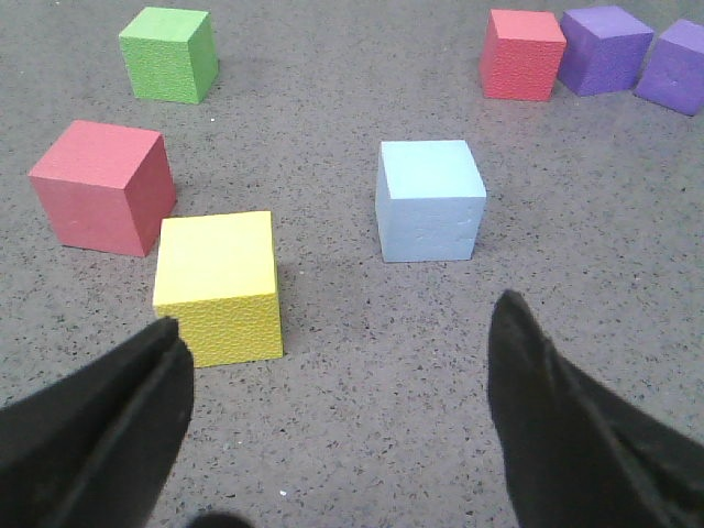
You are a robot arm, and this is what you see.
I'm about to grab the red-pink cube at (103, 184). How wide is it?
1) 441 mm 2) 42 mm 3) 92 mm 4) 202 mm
3) 92 mm

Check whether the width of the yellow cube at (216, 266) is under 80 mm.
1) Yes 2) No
1) Yes

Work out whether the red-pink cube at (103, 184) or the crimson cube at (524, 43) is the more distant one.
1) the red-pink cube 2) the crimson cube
2) the crimson cube

